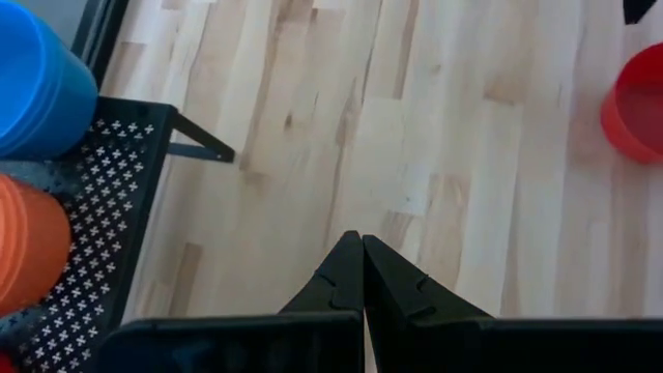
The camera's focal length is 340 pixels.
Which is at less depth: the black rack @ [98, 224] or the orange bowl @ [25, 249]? The orange bowl.
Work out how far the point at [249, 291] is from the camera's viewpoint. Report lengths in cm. Approximately 37.3cm.
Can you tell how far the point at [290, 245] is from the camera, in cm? Approximately 37.5cm.
